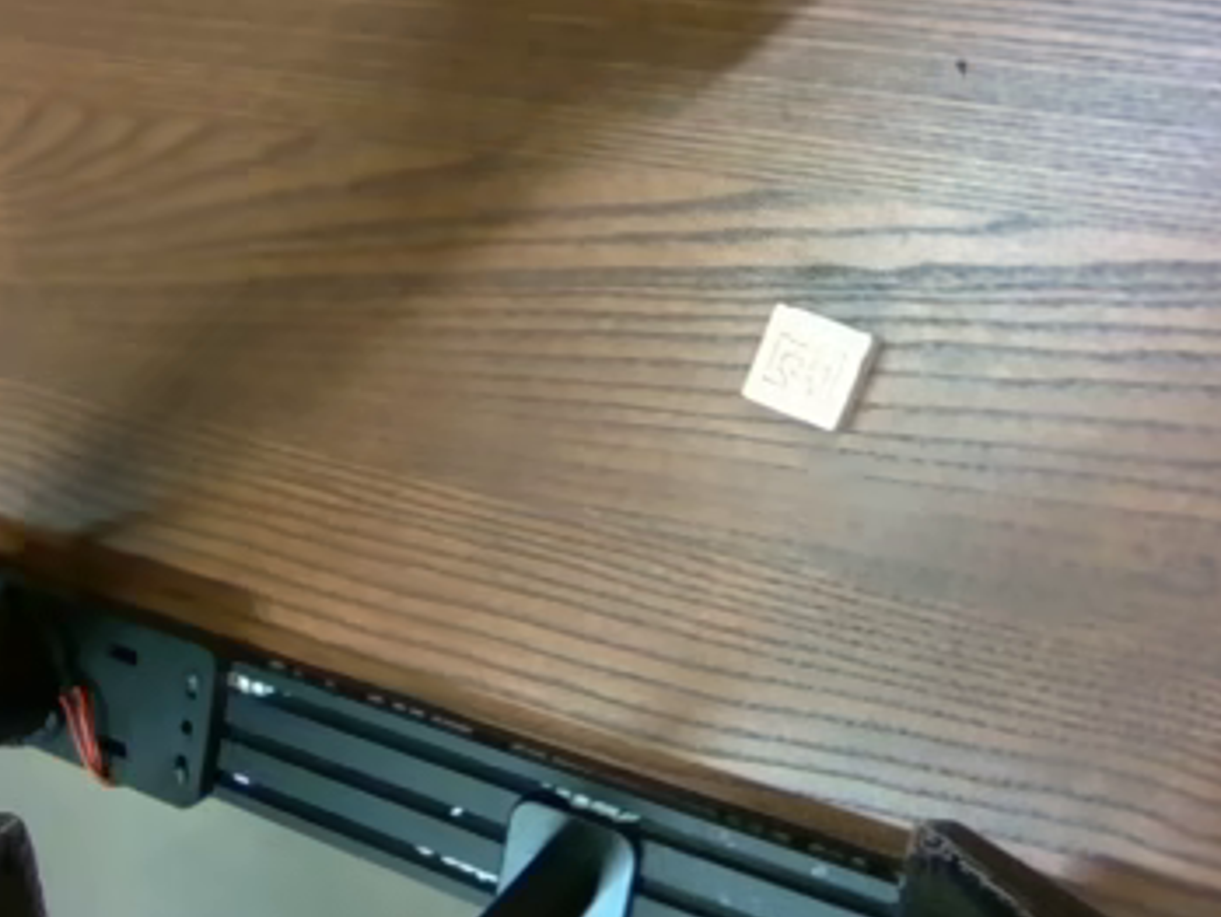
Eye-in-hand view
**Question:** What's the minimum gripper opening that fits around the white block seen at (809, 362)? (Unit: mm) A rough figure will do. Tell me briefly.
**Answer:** The white block seen at (809, 362): about 31 mm.

